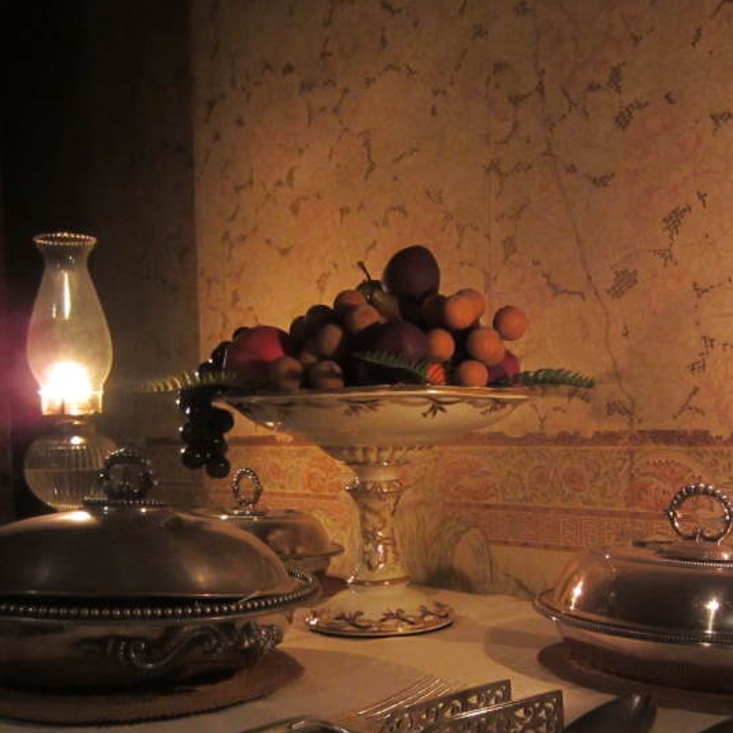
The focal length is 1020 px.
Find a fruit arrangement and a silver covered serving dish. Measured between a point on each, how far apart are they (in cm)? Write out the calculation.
Fruit arrangement: pixel (361, 350), depth ~ 79.3 cm
Silver covered serving dish: pixel (111, 593), depth ~ 59.6 cm
Difference across the image ~ 20.5 cm
Depth difference = 79.3 - 59.6 = 19.7 cm
Straight-line distance = sqrt(difference across the image**2 + depth difference**2) = sqrt(20.5**2 + 19.7**2) = 28.4 cm
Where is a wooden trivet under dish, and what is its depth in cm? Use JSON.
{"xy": [111, 699], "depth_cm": 62.6}
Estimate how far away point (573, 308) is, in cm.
102.6
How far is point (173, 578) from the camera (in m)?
0.608
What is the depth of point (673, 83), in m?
0.937
